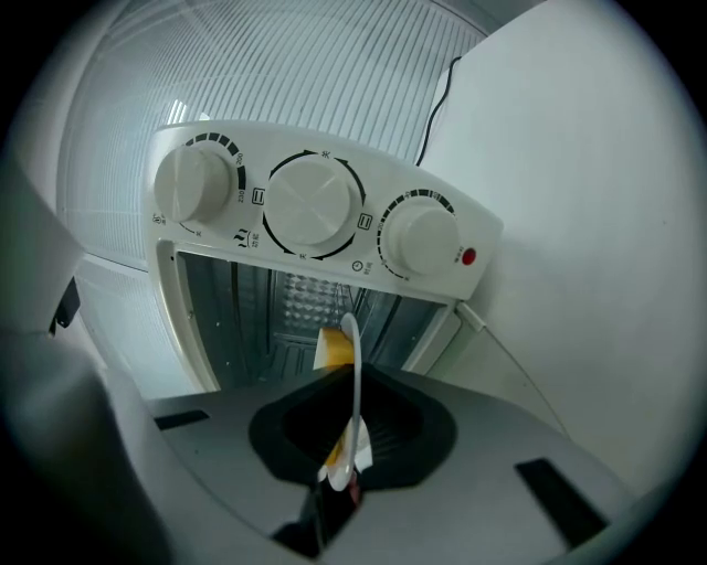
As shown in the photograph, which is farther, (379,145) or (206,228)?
(379,145)

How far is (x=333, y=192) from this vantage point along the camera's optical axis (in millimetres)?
91

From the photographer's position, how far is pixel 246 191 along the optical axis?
85 millimetres

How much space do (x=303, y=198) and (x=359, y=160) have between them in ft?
0.14

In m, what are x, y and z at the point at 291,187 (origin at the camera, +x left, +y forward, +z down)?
(0.038, 0.086, -0.056)

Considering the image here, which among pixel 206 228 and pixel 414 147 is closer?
pixel 206 228

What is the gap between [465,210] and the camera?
0.357 feet

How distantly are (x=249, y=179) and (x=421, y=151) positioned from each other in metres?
0.39

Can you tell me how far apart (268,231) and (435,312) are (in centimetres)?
17.1

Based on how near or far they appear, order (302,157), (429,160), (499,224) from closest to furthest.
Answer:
1. (302,157)
2. (499,224)
3. (429,160)

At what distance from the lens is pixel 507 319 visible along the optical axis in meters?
0.12

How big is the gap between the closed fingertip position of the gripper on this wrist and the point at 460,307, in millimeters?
125

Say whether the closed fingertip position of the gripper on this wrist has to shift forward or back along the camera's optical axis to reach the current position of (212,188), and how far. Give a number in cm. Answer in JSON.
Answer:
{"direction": "back", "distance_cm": 2.9}

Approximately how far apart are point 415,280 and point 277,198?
4.46 inches

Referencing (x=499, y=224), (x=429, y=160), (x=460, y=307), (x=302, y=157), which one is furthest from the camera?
(x=429, y=160)

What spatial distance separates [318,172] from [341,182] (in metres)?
0.01

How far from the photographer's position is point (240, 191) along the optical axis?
0.08m

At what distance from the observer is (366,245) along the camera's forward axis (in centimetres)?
11.0

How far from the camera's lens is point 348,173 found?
91 mm

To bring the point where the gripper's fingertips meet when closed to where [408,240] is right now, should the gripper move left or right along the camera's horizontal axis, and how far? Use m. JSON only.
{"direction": "right", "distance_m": 0.040}

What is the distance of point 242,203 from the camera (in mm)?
87

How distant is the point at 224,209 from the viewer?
0.283 feet

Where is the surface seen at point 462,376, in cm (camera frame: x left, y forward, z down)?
(-11.6, 14.9, 10.4)

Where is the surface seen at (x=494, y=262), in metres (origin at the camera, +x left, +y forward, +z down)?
(-0.141, 0.140, -0.020)

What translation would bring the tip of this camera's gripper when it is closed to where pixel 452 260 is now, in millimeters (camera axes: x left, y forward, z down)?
(-77, 3, -68)

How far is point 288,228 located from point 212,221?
5.6 cm

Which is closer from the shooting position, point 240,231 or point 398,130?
point 240,231
